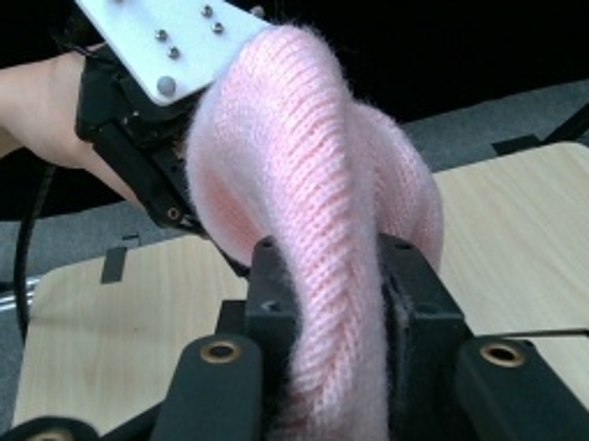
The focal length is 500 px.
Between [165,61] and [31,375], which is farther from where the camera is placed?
[31,375]

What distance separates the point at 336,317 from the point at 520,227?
45.6cm

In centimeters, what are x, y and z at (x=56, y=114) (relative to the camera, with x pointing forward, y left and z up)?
(24.9, 11.9, 5.3)

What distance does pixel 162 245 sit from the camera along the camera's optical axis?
521mm

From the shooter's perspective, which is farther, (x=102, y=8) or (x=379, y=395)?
(x=102, y=8)

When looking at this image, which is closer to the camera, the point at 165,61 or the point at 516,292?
the point at 165,61

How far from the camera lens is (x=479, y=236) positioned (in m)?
0.48

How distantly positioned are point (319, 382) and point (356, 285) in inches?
0.62

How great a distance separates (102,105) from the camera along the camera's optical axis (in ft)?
0.70

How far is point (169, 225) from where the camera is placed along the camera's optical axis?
231 mm

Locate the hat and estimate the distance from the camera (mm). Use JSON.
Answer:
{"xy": [312, 190], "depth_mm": 82}

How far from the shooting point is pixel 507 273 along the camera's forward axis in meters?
0.45

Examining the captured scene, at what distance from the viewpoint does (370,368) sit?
76 millimetres

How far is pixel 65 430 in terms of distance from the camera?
57mm

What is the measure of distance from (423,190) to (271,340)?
0.08m

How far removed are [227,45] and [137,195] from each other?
84 mm

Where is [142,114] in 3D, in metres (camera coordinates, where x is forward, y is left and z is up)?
(0.210, 0.064, 0.045)

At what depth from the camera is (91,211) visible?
1.49 m
